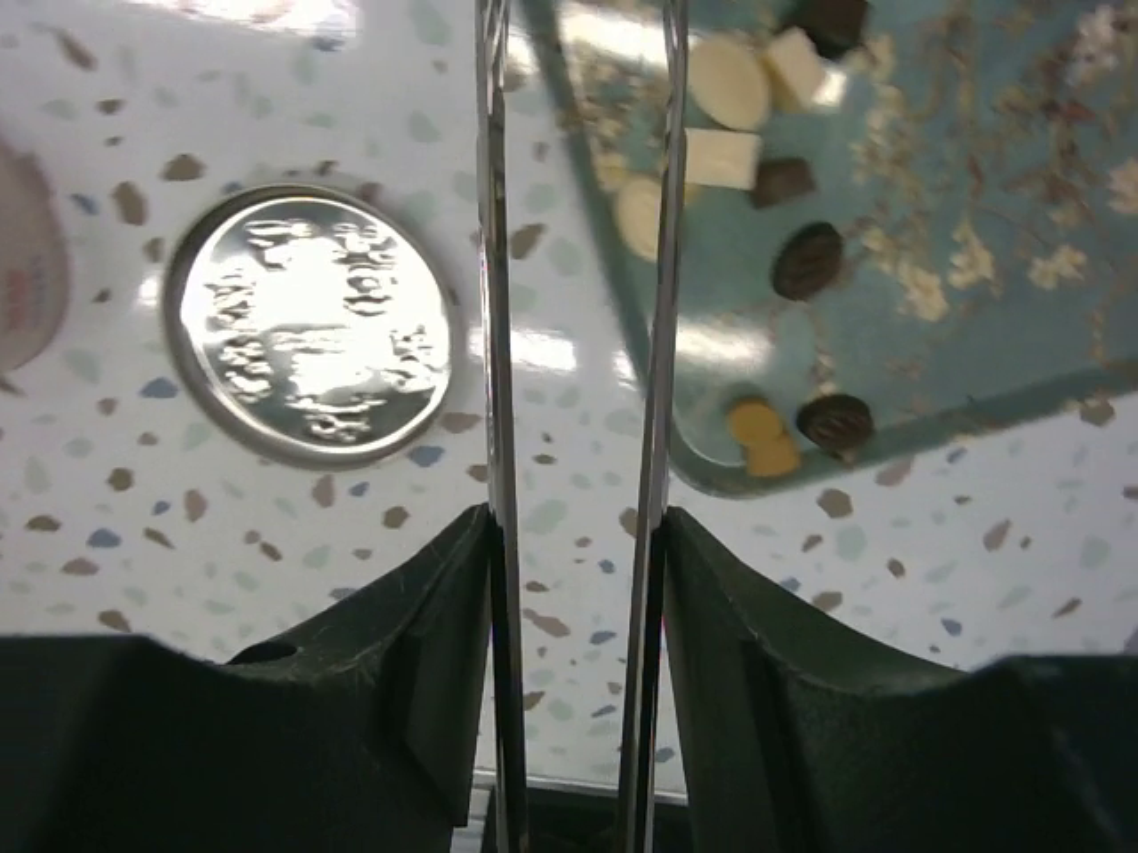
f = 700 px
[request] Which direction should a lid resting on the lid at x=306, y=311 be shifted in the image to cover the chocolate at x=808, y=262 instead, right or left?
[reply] right
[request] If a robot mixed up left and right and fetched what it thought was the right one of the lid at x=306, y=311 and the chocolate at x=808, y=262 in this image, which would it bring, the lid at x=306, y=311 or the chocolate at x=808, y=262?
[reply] the lid
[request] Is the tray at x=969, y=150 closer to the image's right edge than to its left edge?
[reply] yes
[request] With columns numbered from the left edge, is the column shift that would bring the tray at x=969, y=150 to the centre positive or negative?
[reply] negative
